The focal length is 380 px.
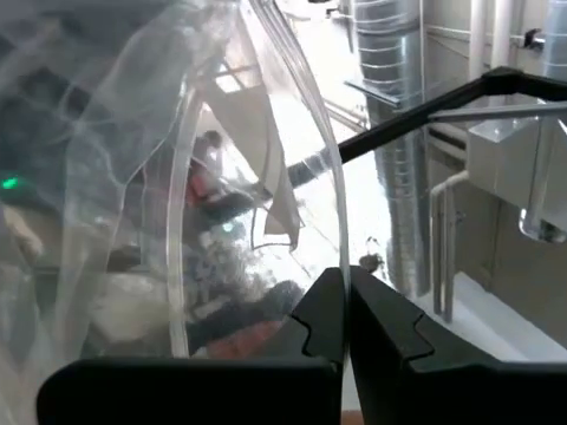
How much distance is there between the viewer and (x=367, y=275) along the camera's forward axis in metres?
0.095

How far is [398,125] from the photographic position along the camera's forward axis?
0.760 meters

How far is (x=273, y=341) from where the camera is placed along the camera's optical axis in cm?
6.3

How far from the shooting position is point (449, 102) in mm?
824

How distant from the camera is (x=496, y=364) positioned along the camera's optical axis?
3.5 centimetres

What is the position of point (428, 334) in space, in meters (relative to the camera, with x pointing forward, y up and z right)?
(0.064, -0.021, 0.025)

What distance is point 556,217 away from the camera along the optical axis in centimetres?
187.0

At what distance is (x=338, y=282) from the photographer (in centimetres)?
9.0

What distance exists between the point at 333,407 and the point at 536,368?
19 mm

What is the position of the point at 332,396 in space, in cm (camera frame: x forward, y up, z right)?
(3.5, -1.7, 0.5)

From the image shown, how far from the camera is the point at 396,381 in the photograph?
2.38 inches

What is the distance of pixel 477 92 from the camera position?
0.854 meters

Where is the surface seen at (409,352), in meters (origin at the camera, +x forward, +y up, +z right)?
(0.059, -0.022, 0.020)
